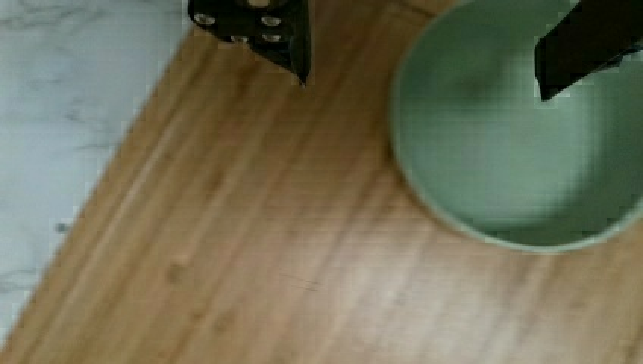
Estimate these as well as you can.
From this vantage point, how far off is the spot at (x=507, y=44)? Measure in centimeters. 23.7
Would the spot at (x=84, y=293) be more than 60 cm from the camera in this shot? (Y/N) N.
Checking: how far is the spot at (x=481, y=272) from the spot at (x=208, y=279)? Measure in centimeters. 14.2
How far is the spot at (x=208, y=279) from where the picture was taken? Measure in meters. 0.249
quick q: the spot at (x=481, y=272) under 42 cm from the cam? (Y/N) Y.
